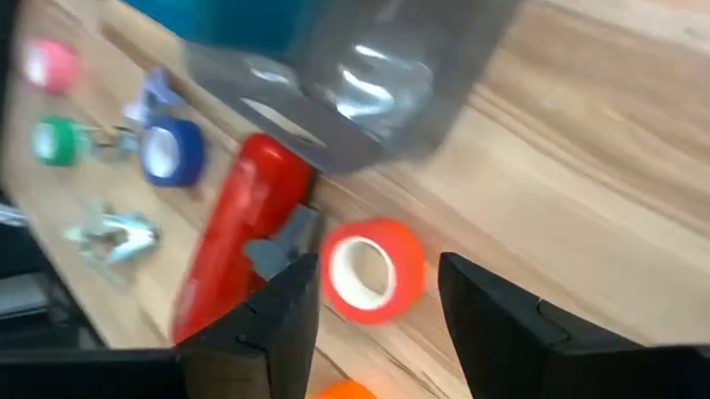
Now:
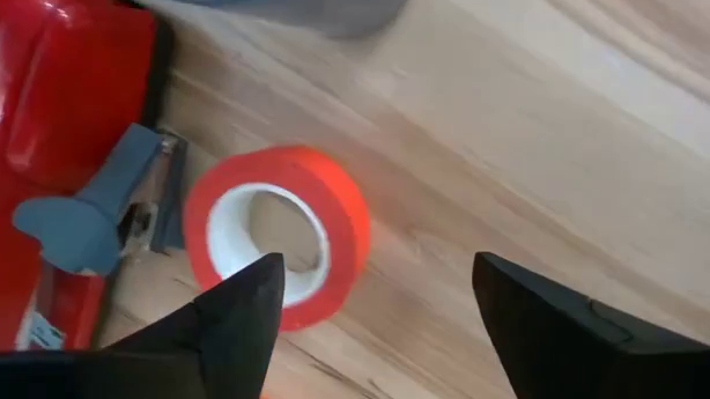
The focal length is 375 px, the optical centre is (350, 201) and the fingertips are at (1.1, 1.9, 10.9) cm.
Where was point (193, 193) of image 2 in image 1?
[327, 244]
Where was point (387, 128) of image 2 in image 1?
[435, 209]
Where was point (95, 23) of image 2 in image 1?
[285, 158]
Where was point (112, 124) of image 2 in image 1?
[288, 203]
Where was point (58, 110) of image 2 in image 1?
[269, 198]
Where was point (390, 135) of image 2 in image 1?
[436, 213]
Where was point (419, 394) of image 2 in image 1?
[457, 387]
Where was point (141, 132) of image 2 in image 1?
[301, 207]
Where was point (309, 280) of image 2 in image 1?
[385, 296]
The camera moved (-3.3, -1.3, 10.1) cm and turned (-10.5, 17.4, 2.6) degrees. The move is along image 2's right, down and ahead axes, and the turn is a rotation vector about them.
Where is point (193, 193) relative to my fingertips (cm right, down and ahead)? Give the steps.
In image 1: (327, 244)
Lens distortion: small
Without the rotation = (327, 244) rotated by (10.5, -17.4, -2.6) degrees = (207, 179)
Shift in x = 207 - 193 = 14 px
Pixels from centre = 207 - 350 = -143 px
Depth = (focal length · move right - pixels from centre · move ahead) / shift = (375 · (-3.3) - (-143) · 10.1) / 14 = (-1237.5 - (-1444.3)) / 14 = 206.8 / 14 = 14.8 cm
Right of the camera = (x - centre x) · depth / focal length = (193 - 350) · 14.8 / 375 = -6.2 cm
Down from the camera = (y - centre y) · depth / focal length = (193 - 201) · 14.8 / 375 = -0.3 cm
From the fingertips = (right, down, depth) - fingertips = (-6.2, -0.3, 14.8) - (1.1, 1.9, 10.9) = (-7.3, -2.2, 3.9) cm
Between the fingers? no
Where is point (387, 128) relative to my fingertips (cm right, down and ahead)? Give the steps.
In image 1: (435, 209)
Lens distortion: small
Without the rotation = (435, 209) rotated by (10.5, -17.4, -2.6) degrees = (318, 139)
Shift in x = 318 - 387 = -69 px
Pixels from centre = 318 - 350 = -32 px
Depth = (focal length · move right - pixels from centre · move ahead) / shift = (375 · (-3.3) - (-32) · 10.1) / (-69) = (-1237.5 - (-323.2)) / (-69) = -914.3 / (-69) = 13.3 cm
Right of the camera = (x - centre x) · depth / focal length = (387 - 350) · 13.3 / 375 = 1.3 cm
Down from the camera = (y - centre y) · depth / focal length = (128 - 201) · 13.3 / 375 = -2.6 cm
From the fingertips = (right, down, depth) - fingertips = (1.3, -2.6, 13.3) - (1.1, 1.9, 10.9) = (0.2, -4.5, 2.4) cm
Between the fingers? no
